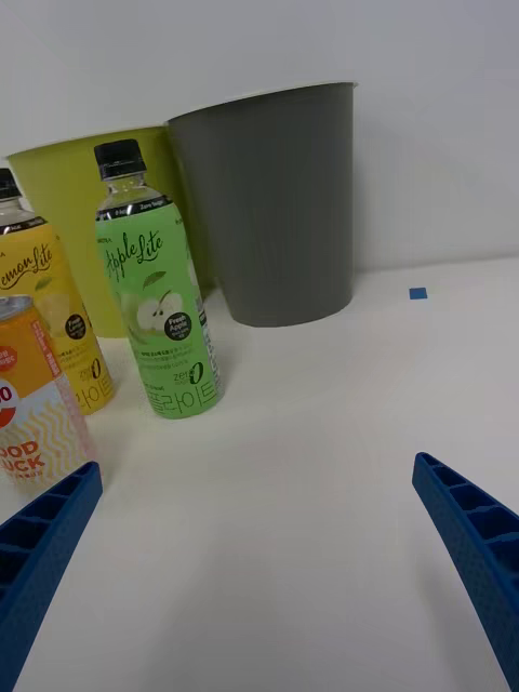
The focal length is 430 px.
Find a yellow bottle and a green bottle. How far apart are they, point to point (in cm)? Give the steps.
Yellow bottle: pixel (53, 319), depth: about 33.7 cm
Green bottle: pixel (162, 309), depth: about 30.3 cm
Offset in the image plane: about 9.5 cm
Depth offset = 33.7 - 30.3 = 3.4 cm
Distance = sqrt(offset in the image plane^2 + depth offset^2) = sqrt(9.5^2 + 3.4^2) = 10.1 cm
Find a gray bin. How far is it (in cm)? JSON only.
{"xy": [276, 211], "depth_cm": 41.8}
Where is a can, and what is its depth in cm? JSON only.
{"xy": [28, 416], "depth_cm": 23.1}
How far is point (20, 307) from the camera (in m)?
0.22
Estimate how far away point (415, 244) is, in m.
0.57
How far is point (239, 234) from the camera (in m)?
0.44
